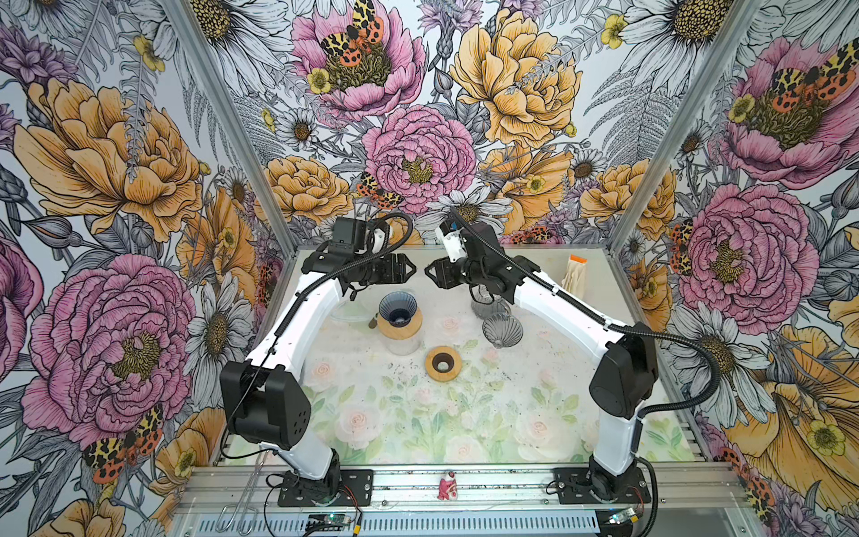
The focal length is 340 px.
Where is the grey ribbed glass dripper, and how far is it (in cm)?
(503, 330), 97.6 cm
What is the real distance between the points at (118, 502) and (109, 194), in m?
0.54
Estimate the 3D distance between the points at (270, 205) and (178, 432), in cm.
67.5
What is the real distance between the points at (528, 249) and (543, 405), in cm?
59.4
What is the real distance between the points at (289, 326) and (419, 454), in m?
0.50
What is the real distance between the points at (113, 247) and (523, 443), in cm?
91.9
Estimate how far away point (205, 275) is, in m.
0.82
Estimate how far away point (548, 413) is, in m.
0.86
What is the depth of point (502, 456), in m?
0.80
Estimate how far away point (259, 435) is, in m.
0.46
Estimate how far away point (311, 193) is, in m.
1.10
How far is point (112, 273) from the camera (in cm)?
58.9
